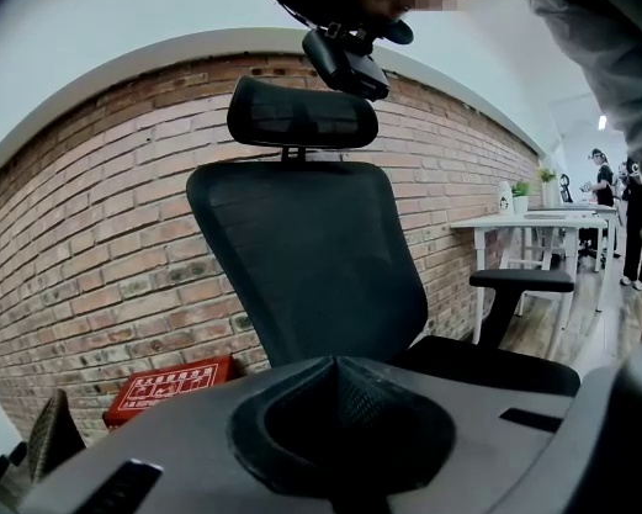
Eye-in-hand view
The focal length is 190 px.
I'm wondering how far the point at (274, 297) is from the backrest seen at (309, 264). Answer in a sentence.
I'd say 10.1 centimeters.
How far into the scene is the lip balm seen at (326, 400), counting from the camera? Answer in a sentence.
This image doesn't seem to have a lip balm in it.
Distance, the point at (375, 285) to the point at (355, 112)? Answer in a sentence.
The distance is about 44.7 centimeters.
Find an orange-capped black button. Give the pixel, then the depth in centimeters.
There isn't an orange-capped black button in this view.
What is the depth value of the point at (444, 257)? Tell me briefly.
About 76.7 centimeters from the camera.
